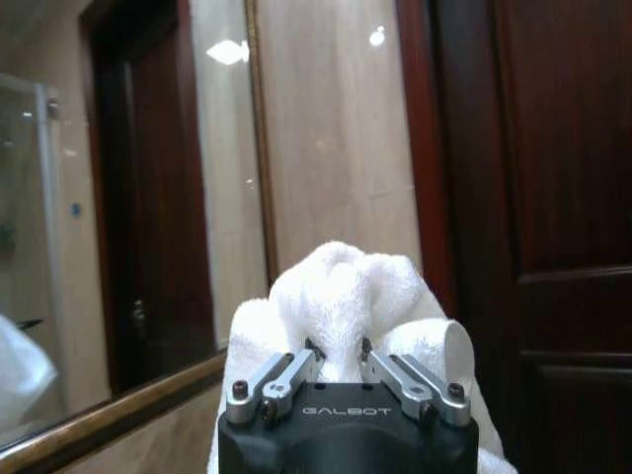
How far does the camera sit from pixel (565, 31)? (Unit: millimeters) 720 mm
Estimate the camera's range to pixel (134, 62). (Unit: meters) 1.508 m
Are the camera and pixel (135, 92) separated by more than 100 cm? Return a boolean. true
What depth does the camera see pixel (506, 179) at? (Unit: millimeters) 785 mm
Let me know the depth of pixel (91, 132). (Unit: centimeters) 151.0 cm
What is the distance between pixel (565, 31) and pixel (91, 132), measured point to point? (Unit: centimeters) 181.0 cm
